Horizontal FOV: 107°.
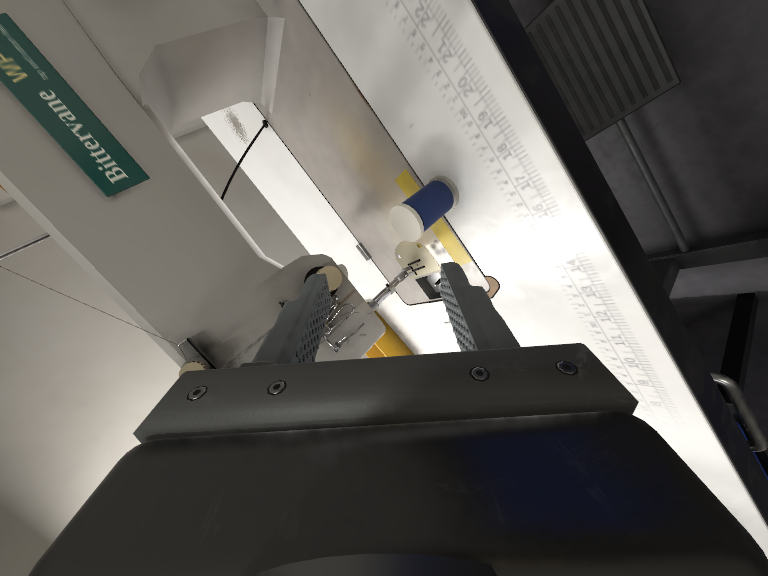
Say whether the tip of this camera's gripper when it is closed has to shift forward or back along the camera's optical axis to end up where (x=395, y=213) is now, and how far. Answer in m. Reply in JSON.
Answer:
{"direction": "forward", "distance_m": 0.073}

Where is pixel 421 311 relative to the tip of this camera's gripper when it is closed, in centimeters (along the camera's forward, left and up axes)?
(26.8, -5.7, -3.9)

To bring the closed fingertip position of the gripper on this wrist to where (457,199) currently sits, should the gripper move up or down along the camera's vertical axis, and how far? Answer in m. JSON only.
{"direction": "up", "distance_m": 0.076}

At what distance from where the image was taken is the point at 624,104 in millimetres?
639

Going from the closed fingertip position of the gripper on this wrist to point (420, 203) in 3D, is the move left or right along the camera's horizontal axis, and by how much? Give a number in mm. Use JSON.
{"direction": "right", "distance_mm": 29}

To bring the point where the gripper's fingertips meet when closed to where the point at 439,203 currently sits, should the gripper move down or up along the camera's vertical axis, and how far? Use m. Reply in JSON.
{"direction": "up", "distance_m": 0.068}

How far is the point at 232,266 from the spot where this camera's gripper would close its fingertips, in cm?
14.0

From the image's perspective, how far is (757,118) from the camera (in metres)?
0.57

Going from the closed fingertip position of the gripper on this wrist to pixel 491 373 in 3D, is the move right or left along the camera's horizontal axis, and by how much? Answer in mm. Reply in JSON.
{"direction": "right", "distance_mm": 26}

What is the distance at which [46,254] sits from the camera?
1359 millimetres

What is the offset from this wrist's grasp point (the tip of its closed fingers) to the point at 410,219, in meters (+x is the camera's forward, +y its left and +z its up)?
(0.064, -0.021, 0.052)

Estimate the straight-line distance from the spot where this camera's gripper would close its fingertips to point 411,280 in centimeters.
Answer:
23.5

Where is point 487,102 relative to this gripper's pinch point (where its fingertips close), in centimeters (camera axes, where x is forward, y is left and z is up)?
(2.4, -6.9, 12.1)

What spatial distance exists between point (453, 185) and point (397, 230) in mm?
62

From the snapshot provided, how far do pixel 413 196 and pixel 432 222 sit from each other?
0.03 metres

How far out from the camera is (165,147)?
220mm

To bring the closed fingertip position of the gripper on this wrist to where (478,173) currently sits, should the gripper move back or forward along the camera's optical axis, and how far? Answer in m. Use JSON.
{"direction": "forward", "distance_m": 0.061}

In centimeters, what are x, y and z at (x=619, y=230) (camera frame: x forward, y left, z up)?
(20.0, -16.7, 4.1)

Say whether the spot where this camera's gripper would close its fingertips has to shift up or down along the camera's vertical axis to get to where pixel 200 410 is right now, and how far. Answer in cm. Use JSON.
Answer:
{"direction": "down", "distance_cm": 3.2}

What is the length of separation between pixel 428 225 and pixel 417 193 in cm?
2.9
